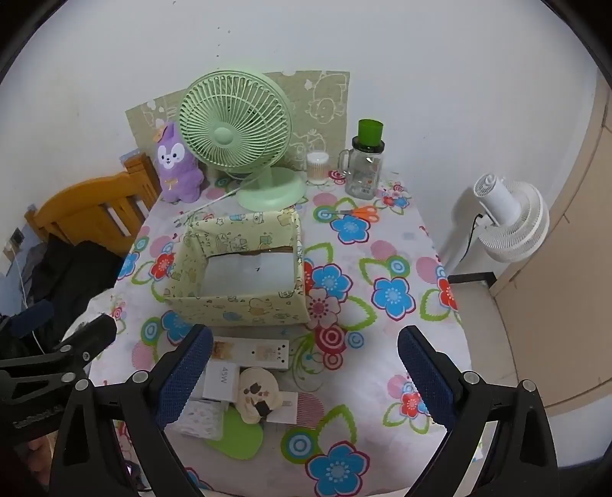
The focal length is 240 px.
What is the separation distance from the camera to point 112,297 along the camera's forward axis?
1.291 feet

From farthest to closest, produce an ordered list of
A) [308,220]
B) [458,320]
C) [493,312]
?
[493,312] > [308,220] > [458,320]

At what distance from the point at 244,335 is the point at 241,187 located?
1.184ft

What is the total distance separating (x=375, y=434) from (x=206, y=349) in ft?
0.947

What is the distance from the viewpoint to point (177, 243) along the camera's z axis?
47.9 cm

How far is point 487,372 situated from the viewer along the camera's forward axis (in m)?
0.867

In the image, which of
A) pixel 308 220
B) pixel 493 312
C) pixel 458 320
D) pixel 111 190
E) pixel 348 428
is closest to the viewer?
pixel 348 428

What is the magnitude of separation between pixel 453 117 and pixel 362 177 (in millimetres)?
359

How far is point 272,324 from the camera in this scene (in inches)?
13.58

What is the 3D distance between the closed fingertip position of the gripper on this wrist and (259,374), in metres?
0.210

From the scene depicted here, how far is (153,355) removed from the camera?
1.062ft

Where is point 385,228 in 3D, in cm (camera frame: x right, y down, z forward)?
(17.4, -7.1, 48.0)

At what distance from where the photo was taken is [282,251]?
436 mm

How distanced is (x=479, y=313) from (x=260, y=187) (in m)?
1.345

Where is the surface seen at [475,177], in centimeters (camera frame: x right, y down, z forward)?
(59.1, -29.2, 61.7)

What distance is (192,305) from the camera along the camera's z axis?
291 mm

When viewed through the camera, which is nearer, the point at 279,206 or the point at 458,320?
the point at 458,320

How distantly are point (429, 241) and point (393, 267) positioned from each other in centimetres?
12.3

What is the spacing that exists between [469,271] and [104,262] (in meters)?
1.864

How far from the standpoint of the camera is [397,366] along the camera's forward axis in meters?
0.310

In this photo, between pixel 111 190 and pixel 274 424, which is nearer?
pixel 274 424

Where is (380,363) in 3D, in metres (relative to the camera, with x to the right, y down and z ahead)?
(0.114, 0.152, 0.315)

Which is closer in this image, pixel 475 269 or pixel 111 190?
pixel 111 190

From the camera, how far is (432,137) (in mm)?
530

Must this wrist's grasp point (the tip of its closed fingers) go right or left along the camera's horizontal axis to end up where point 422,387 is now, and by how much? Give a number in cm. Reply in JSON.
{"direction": "right", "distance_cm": 4.5}

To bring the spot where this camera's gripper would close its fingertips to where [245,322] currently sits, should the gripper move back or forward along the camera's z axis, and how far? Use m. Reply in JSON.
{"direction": "forward", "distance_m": 0.204}

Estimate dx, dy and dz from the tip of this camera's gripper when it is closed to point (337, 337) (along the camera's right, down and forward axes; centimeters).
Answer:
(5.0, 8.0, 21.5)
